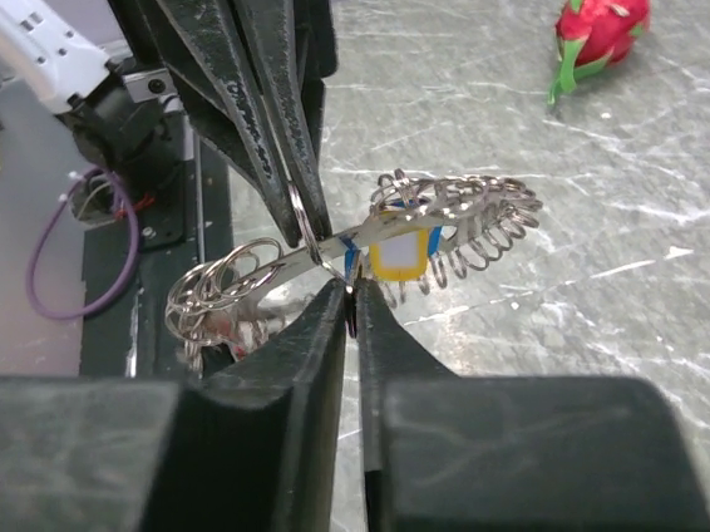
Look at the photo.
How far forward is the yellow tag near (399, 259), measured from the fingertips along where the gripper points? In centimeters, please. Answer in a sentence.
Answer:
Only counting the approach direction, the yellow tag near (399, 259) is forward of the fingertip plane by 0.9 cm.
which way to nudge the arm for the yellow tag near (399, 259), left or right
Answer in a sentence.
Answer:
With the gripper as reference, the yellow tag near (399, 259) sits to the right.
